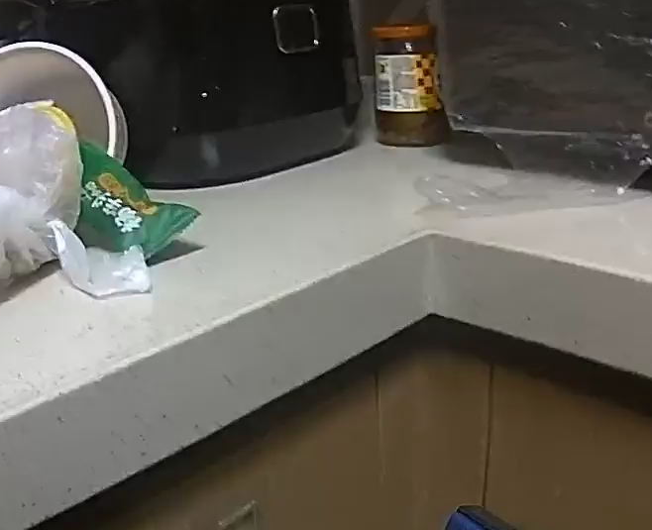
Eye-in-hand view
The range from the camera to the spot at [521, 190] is 0.507 m.
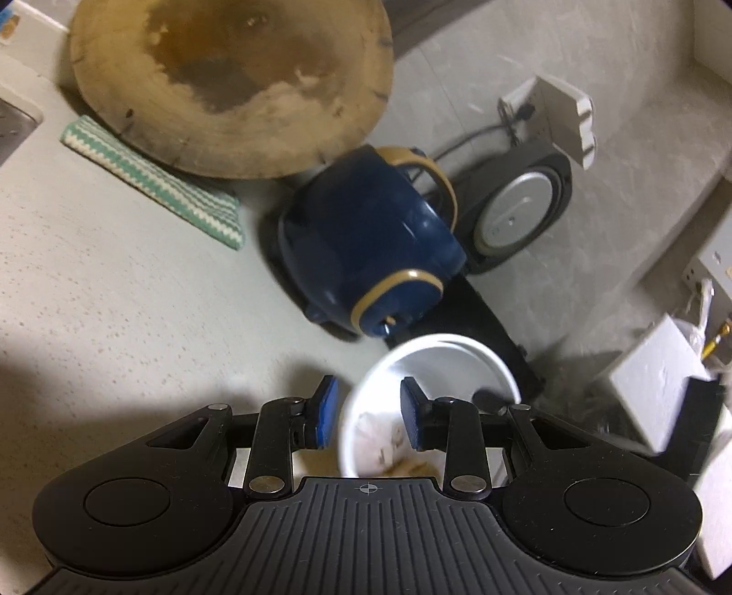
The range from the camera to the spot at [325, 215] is 0.353 m.
